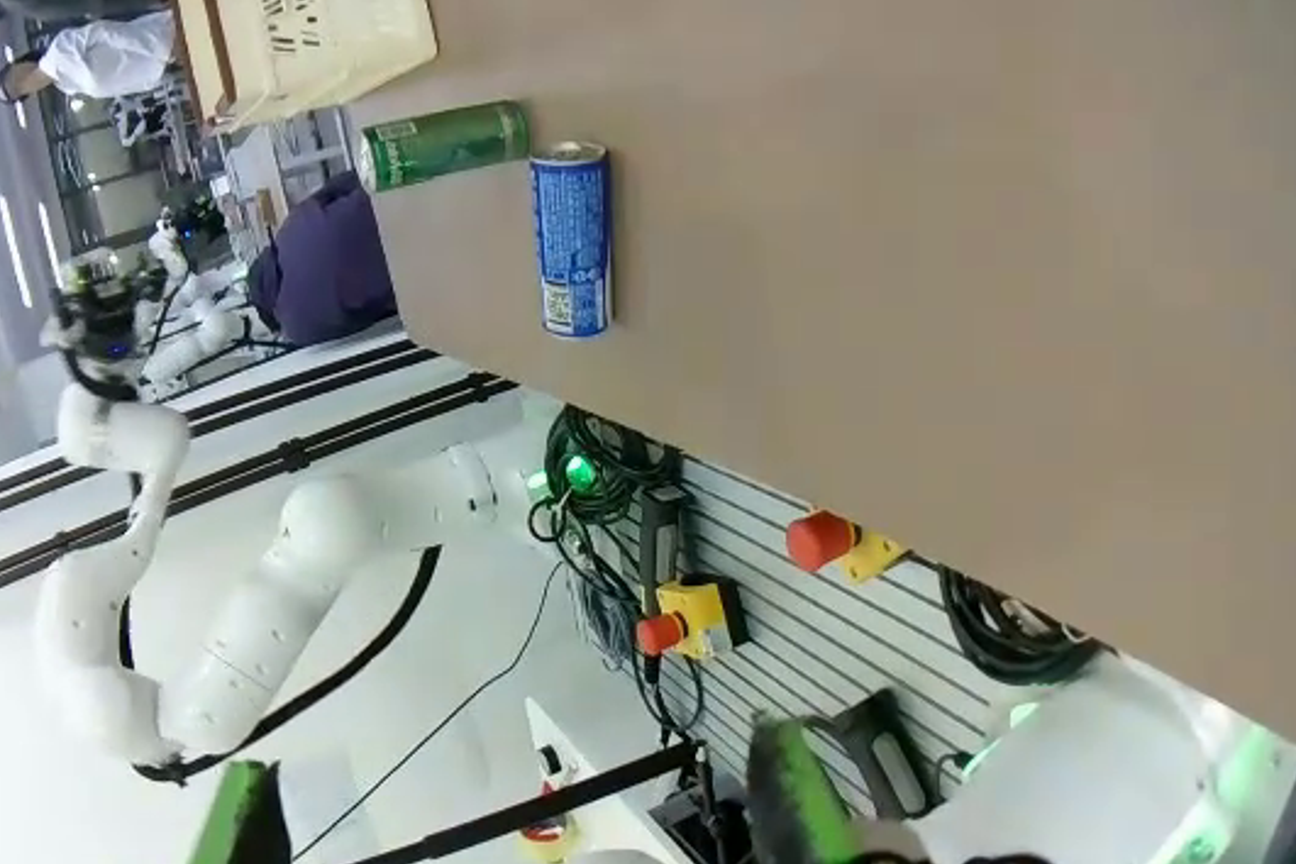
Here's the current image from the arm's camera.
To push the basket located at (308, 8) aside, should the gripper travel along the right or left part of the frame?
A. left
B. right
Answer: A.
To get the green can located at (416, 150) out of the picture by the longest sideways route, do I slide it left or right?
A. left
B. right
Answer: B.
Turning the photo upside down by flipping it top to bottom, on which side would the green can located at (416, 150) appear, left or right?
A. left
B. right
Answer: A.
